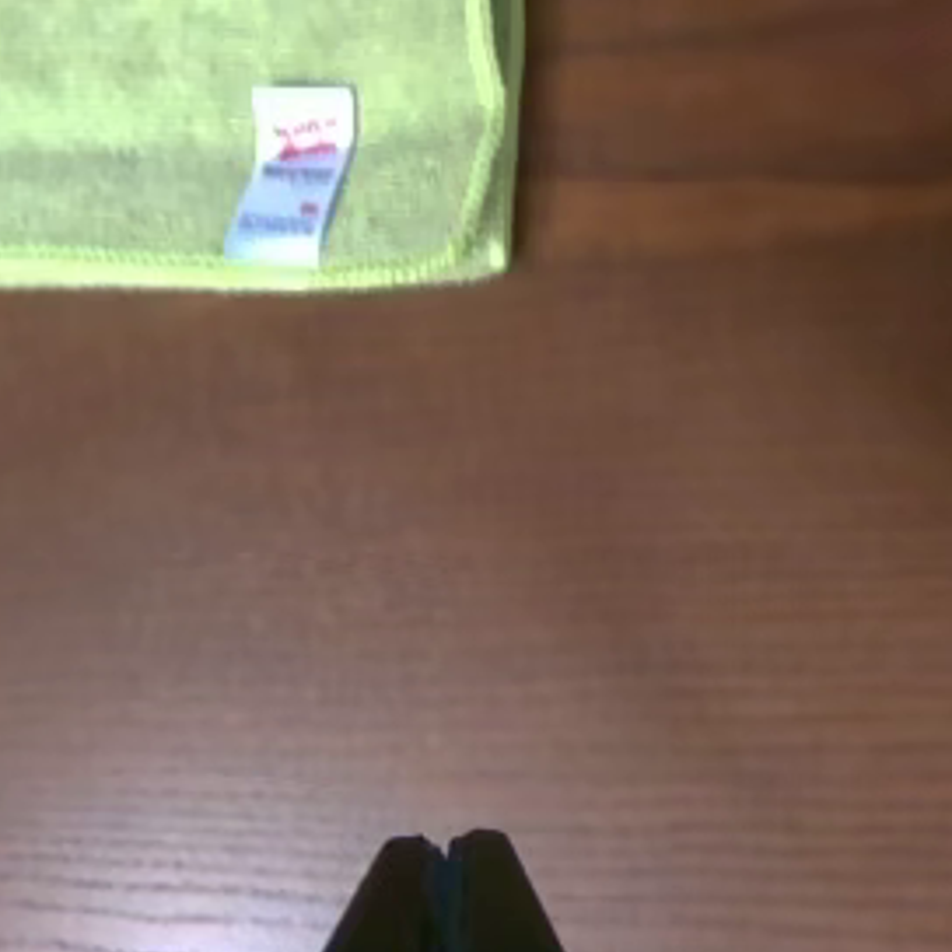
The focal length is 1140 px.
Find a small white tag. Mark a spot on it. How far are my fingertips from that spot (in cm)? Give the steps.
Where the fingertips would meet: at (435, 923), depth ~ 9.5 cm
Small white tag: at (302, 113), depth ~ 23.9 cm
Forward = object depth - fingertip depth = 23.9 - 9.5 = 14.4 cm
Right of the fingertips ~ -2.8 cm
Down from the fingertips ~ -11.8 cm
Straight-line distance = sqrt(forward**2 + right**2 + down**2) = sqrt(14.4**2 + (-2.8)**2 + (-11.8)**2) = 18.8 cm
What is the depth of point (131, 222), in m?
0.242
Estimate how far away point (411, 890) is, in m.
0.082
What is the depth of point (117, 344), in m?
0.261
